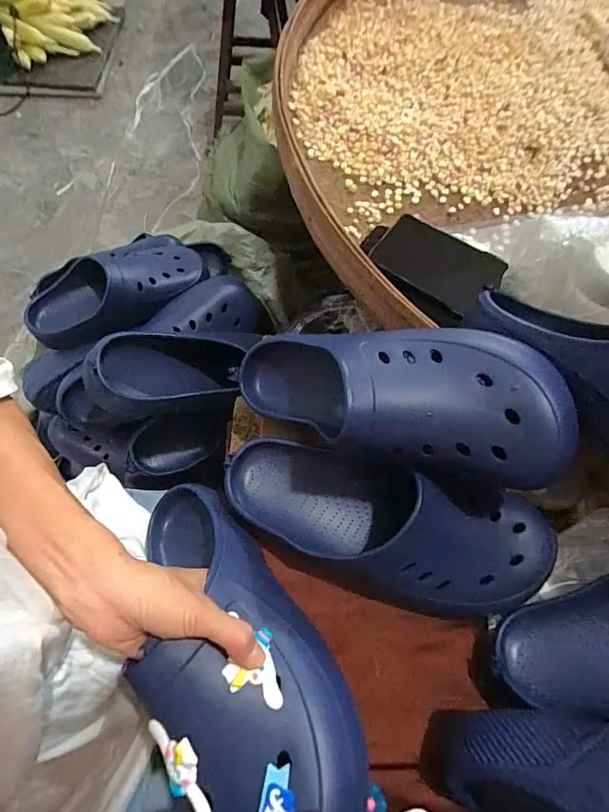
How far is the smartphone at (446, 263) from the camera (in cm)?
49.0
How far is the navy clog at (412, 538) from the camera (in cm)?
36.1
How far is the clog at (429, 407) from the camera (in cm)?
36.2
